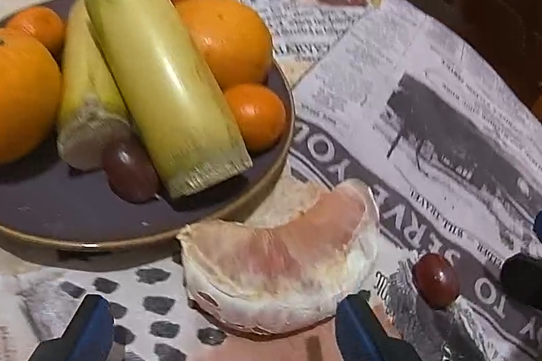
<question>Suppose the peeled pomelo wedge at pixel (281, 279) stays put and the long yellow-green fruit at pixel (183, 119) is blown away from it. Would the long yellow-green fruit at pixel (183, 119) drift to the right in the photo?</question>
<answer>no</answer>
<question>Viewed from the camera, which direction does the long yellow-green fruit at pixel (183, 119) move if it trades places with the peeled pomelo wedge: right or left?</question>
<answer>right</answer>
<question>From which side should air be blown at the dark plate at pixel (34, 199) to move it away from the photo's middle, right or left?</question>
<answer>right</answer>
